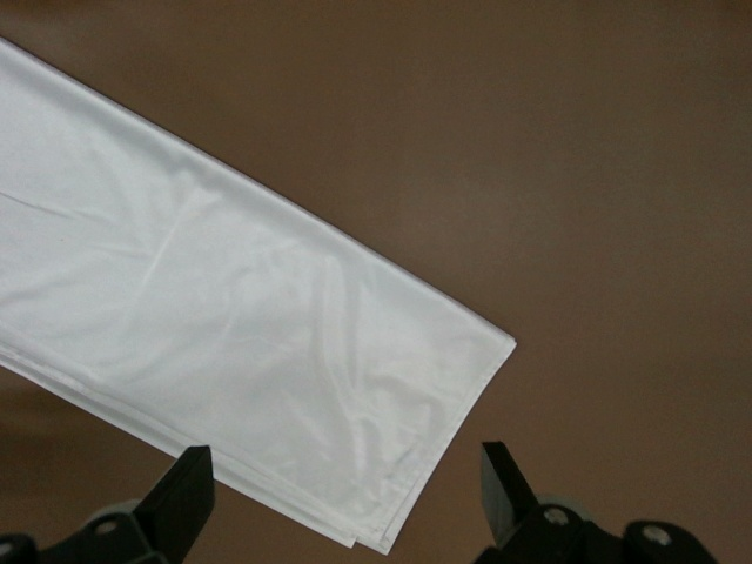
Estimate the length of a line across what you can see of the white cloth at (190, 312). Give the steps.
Actual span ~ 35.5 cm
Edge pixels: (125, 429), (261, 187)
Span in pixels = sqrt((261 - 125)**2 + (429 - 187)**2) = 278 px
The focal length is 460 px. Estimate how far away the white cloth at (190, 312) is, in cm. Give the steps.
Depth = focal length * actual span / span in pixels = 460 * 35.5 / 278 = 58.7 cm
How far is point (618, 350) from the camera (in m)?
0.610
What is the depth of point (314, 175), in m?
0.576
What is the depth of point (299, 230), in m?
0.575
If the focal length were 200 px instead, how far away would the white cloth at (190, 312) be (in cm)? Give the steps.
Depth = focal length * actual span / span in pixels = 200 * 35.5 / 278 = 25.5 cm
